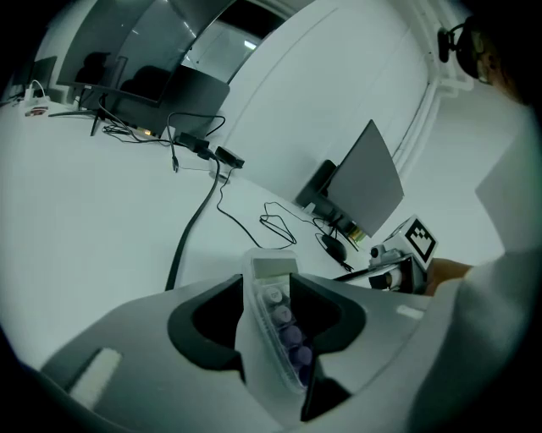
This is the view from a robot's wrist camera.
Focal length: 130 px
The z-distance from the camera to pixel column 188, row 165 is 0.278 m.
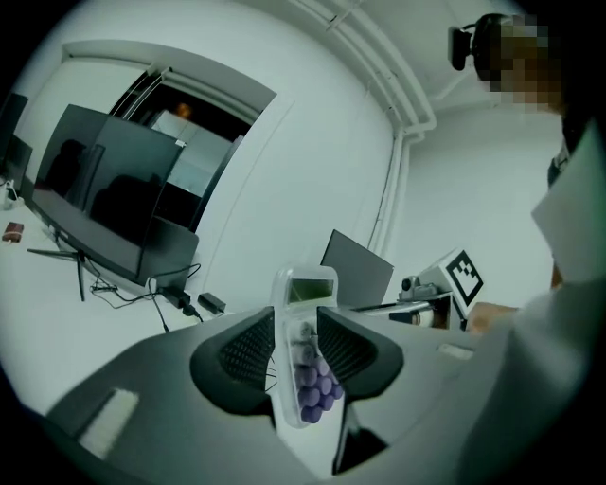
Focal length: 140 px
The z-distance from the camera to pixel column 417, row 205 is 1.099 m.
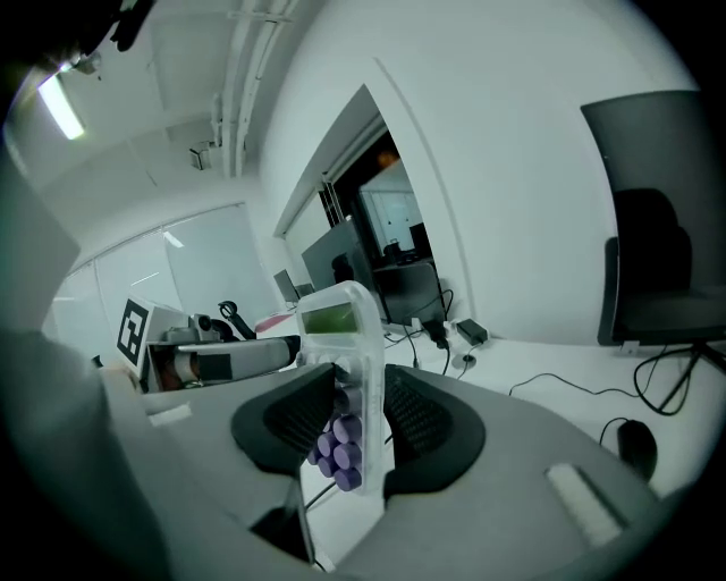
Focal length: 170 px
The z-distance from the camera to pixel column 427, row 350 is 0.469 m.
